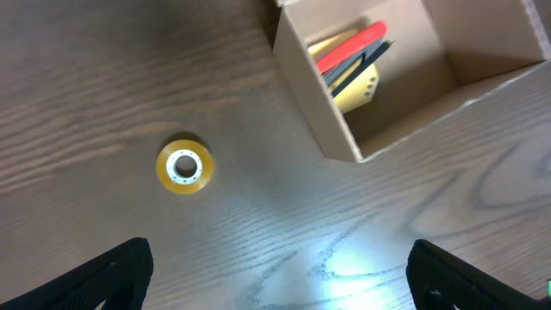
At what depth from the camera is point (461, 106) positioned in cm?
22.7

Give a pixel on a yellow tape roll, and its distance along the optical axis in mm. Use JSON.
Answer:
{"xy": [182, 166], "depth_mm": 301}

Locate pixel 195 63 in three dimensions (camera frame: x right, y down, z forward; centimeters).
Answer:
(-8.8, -9.9, 30.1)

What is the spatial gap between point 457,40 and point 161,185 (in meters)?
0.362

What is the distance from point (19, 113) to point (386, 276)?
1.445ft

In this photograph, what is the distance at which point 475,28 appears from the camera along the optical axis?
282 millimetres

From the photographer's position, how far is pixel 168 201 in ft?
0.992

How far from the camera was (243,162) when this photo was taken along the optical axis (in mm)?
309

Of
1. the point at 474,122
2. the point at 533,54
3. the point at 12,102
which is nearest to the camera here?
the point at 533,54

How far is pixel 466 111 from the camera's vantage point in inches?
13.18

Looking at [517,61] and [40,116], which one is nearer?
[517,61]

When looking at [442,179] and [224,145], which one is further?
[442,179]

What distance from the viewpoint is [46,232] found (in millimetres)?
291

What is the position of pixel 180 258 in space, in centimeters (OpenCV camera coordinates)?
(-10.6, 11.4, 30.5)

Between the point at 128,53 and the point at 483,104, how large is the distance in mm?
413

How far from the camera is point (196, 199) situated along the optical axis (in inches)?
12.02

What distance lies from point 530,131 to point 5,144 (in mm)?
598

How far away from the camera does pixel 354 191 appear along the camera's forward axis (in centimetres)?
32.3
